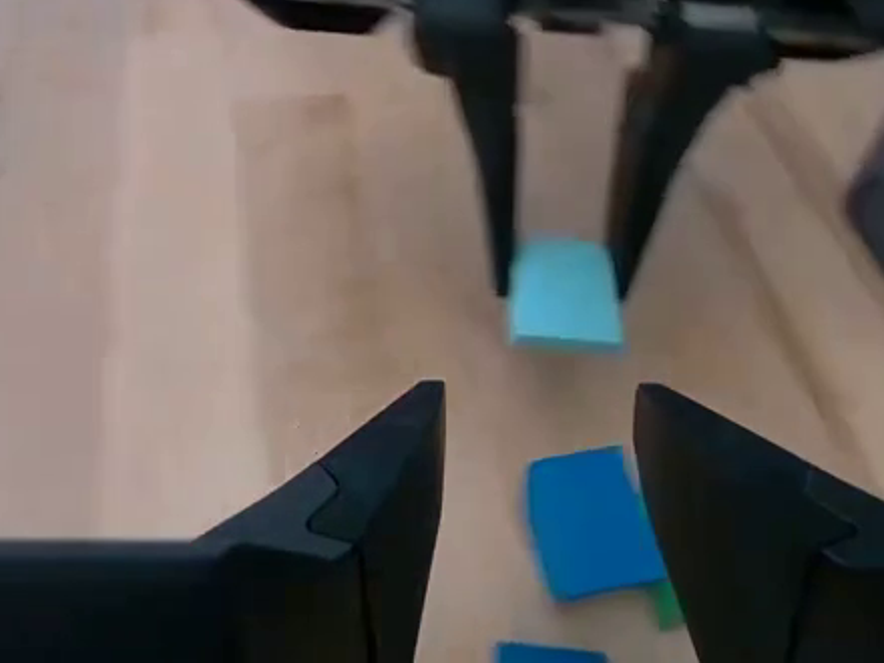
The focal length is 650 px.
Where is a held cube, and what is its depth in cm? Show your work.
Pixel: (563, 296)
Edges: (509, 293), (615, 293)
Size in pixels = 615 - 509 = 106 px
Actual size ≈ 3.0 cm
Depth = focal length × actual size / size in pixels = 650 × 3.0 / 106 = 18.4 cm
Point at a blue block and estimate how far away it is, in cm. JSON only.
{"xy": [585, 523], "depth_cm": 17.9}
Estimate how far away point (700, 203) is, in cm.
27.9
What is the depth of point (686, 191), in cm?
28.2
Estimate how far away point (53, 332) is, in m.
0.218
